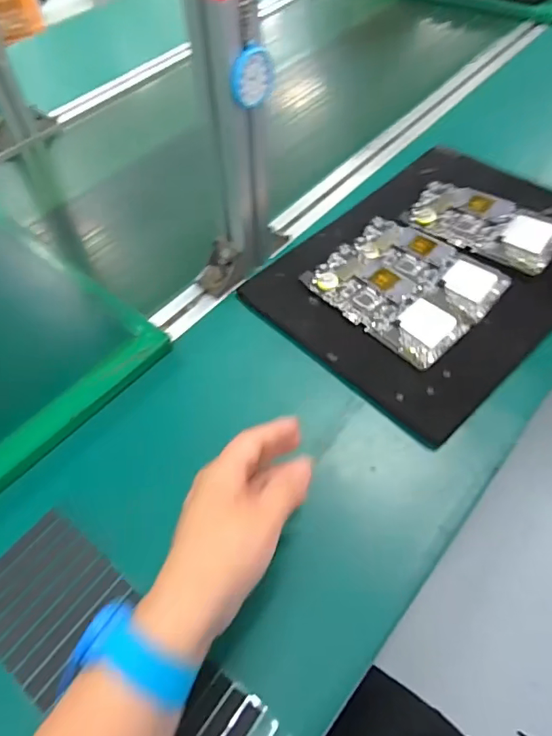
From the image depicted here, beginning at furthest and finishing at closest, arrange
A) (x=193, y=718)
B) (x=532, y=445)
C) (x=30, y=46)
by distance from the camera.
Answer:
(x=30, y=46)
(x=532, y=445)
(x=193, y=718)

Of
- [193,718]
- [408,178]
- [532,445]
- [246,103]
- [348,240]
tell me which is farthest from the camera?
[532,445]

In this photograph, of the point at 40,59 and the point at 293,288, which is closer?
the point at 293,288

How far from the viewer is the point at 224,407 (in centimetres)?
43.4

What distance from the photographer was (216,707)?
0.31m

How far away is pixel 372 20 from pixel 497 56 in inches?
13.79

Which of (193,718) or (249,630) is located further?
(249,630)

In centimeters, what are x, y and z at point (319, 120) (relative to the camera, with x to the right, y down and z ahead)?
(9.8, -57.1, 115.2)

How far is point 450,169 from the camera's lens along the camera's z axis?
0.61 metres

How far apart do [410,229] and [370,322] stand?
13.2 cm

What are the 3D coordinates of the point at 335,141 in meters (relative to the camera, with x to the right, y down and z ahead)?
(0.136, -0.525, 1.163)

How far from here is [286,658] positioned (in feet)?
1.09

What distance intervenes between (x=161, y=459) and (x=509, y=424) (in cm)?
29.1

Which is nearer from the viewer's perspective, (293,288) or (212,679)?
(212,679)

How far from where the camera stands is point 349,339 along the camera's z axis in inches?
18.35

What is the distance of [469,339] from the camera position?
461 mm

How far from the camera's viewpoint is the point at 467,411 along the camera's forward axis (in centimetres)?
42.4

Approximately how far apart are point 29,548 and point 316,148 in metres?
1.08

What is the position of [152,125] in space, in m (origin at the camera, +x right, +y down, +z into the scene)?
(-0.211, -0.413, 0.833)

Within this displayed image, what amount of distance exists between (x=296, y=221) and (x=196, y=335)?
19.5 centimetres

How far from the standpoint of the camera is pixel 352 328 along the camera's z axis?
472mm

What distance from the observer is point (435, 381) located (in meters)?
0.44

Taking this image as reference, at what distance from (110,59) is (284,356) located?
232.3cm
